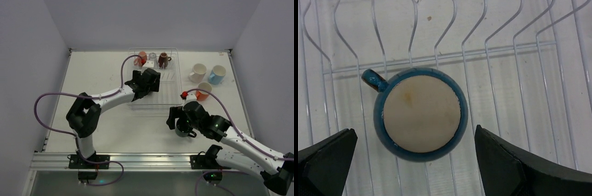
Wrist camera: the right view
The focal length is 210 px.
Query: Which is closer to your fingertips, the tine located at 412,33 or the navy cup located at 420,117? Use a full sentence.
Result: Of the tine located at 412,33 and the navy cup located at 420,117, the fingers are closer to the navy cup.
